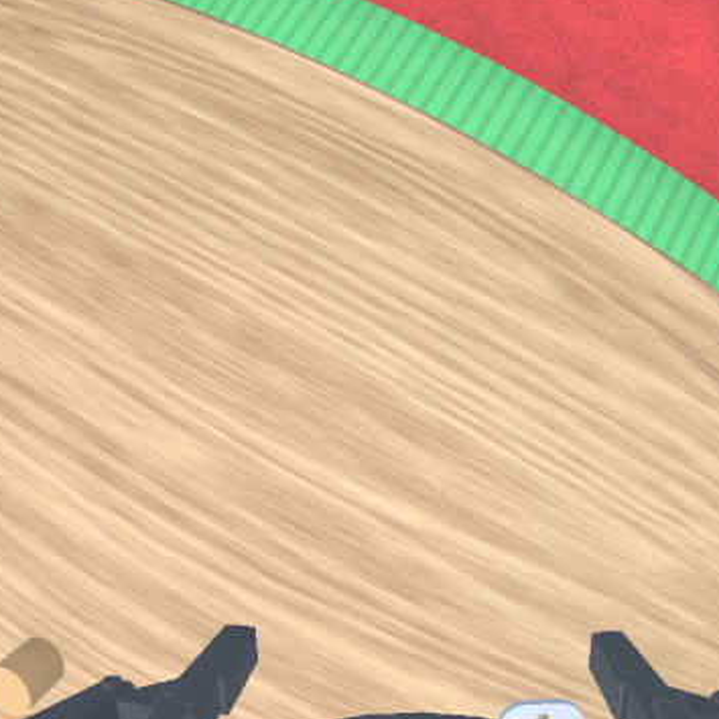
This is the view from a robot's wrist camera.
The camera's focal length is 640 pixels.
| gripper line to the spot at [677, 303], vertical (wrist cam) (inches; use signs: + is up) | +4 |
| lateral gap from the jaws to the cap (inches; positive means right) | -5 |
| lateral gap from the jaws to the spot at [677, 303] (inches; positive means right) | +3 |
| end effector to the spot at [677, 303] axial (inches) | 1 |
